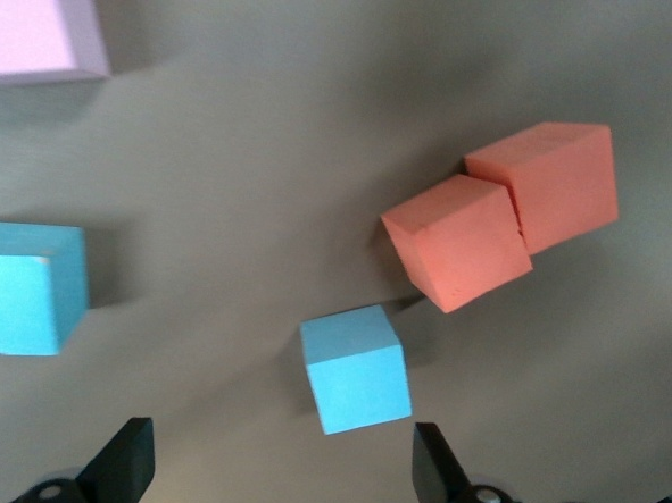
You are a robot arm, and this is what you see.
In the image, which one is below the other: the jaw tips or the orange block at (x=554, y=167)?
the jaw tips
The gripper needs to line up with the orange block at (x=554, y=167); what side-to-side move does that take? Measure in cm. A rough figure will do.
right 15
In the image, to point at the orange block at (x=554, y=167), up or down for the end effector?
up
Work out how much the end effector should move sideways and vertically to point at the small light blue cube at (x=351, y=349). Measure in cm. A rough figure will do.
right 4, up 1
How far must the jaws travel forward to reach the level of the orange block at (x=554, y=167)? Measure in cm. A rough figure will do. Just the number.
10
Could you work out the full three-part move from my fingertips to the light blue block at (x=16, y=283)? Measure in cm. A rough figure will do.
left 14, up 5, forward 7
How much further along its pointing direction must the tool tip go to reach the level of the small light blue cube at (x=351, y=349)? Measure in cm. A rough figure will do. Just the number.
12
